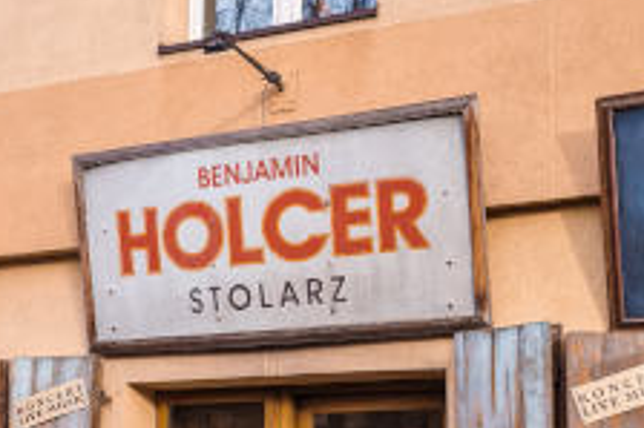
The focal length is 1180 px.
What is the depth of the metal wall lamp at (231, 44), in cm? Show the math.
Edge pixels: (200, 43), (284, 86)
Physical size ≈ 46.2 cm
Size in the image = √((284 - 200)² + (86 - 43)²) = 94 px
Depth = focal length × physical size / size in the image = 1180 × 46.2 / 94 = 580.0 cm
